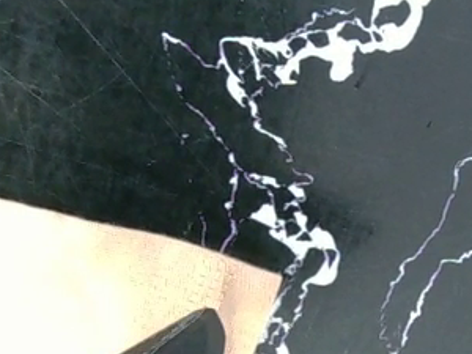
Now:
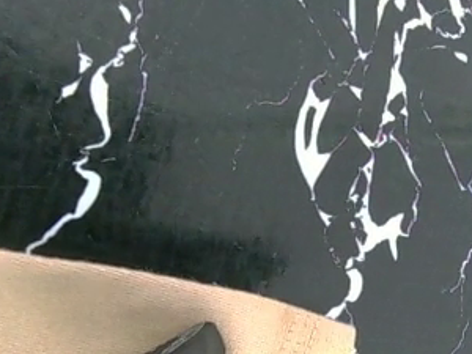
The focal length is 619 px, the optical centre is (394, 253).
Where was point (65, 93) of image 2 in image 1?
out of view
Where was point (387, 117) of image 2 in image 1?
out of view
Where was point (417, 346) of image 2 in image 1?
out of view
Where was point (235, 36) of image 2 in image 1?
out of view
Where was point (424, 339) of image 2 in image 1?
out of view
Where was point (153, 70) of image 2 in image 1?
out of view
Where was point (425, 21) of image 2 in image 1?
out of view
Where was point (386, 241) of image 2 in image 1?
out of view
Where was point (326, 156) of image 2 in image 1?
out of view
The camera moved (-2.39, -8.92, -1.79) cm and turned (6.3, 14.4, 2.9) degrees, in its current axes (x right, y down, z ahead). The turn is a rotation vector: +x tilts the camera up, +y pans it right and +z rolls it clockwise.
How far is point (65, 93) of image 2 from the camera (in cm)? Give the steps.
In image 1: out of view, so can't triangulate
Estimated depth ≈ 12.4 cm
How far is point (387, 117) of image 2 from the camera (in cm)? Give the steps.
In image 1: out of view, so can't triangulate
Estimated depth ≈ 18.4 cm
